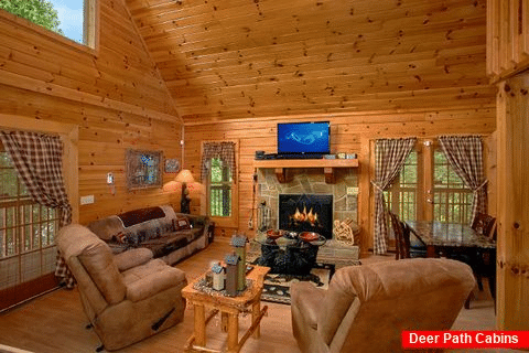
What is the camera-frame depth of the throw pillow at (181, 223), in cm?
560.9
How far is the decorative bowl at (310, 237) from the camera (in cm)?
430.5
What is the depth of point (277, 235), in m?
4.414
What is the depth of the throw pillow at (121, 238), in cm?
432.6
